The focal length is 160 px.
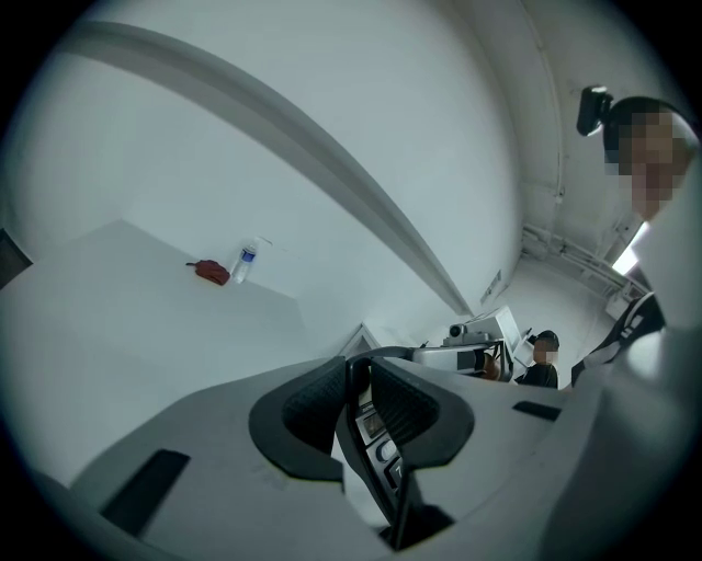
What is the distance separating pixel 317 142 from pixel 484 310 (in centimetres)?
271.0

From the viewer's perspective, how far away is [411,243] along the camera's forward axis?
0.94m

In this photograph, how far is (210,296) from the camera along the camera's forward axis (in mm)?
454

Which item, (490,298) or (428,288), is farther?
(490,298)

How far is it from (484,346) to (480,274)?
1631 millimetres

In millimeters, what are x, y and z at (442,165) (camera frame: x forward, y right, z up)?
(639, 423, 533)

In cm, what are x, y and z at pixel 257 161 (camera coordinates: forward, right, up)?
(47.1, -34.3, 41.9)

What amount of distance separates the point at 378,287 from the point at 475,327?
81.8 centimetres

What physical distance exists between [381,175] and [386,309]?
864mm

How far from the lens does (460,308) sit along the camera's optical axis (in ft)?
5.92

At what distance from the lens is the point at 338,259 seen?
80.8 centimetres

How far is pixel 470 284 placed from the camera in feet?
4.35

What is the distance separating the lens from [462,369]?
137 millimetres

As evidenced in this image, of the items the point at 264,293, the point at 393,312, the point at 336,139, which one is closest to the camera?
the point at 336,139

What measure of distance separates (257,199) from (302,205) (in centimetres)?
17.6

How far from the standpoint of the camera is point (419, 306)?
1.33 meters

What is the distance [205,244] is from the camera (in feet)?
1.72

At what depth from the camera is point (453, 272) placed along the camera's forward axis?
1081mm

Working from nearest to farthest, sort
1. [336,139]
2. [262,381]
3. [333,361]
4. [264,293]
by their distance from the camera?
[262,381]
[333,361]
[336,139]
[264,293]

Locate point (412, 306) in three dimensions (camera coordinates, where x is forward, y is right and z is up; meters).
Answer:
(1.286, 0.485, -0.227)

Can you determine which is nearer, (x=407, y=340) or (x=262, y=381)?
(x=262, y=381)

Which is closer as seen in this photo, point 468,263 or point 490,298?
point 468,263

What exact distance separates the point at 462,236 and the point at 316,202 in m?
0.91
